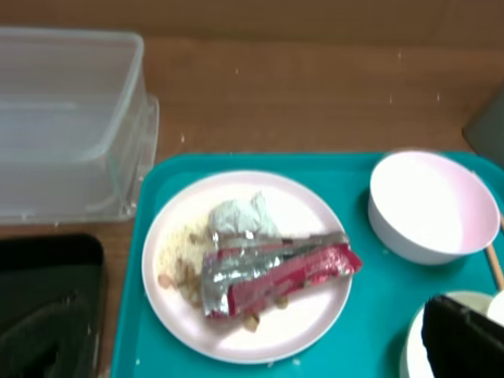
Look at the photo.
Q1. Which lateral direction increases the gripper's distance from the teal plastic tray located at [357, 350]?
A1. left

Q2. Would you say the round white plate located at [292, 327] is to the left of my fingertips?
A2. no

